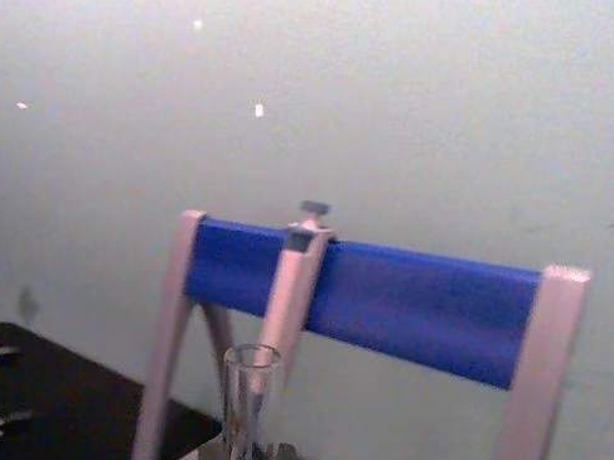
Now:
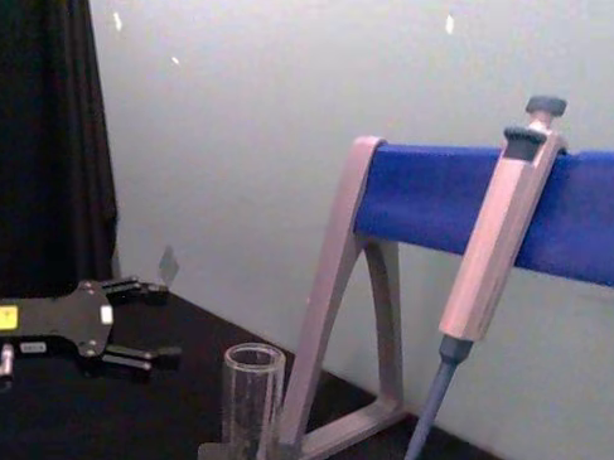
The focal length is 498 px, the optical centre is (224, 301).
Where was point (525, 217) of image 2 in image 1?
[307, 294]
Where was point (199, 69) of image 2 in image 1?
[46, 117]
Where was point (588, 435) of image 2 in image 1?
[384, 447]
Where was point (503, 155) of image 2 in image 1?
[286, 247]
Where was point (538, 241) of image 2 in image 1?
[320, 311]
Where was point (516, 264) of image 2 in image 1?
[305, 328]
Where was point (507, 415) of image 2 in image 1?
[327, 435]
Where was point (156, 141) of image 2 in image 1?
[7, 182]
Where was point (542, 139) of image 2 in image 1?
[313, 235]
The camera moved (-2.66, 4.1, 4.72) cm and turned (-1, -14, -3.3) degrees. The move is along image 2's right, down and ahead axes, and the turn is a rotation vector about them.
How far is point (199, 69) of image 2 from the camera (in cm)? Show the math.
Match in image 1: (46, 117)
Lens distortion: small
Corrected for the turn = (46, 117) rotated by (1, 14, 3.3) degrees = (184, 111)
Parallax in y = 111 − 69 = 42 px
Pixels from centre = 111 − 301 = -190 px
Depth = (focal length × move down − pixels from centre × move ahead) / parallax = (498 × 4.1 − (-190) × 4.72) / 42 = (2041.8 − (-896.8)) / 42 = 2938.6 / 42 = 70.0 cm
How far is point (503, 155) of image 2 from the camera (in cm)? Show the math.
Match in image 1: (286, 247)
Lens distortion: small
Corrected for the turn = (286, 247) rotated by (1, 14, 3.3) degrees = (420, 242)
Parallax in y = 242 − 155 = 87 px
Pixels from centre = 242 − 301 = -59 px
Depth = (focal length × move down − pixels from centre × move ahead) / parallax = (498 × 4.1 − (-59) × 4.72) / 87 = (2041.8 − (-278.48)) / 87 = 2320.28 / 87 = 26.7 cm
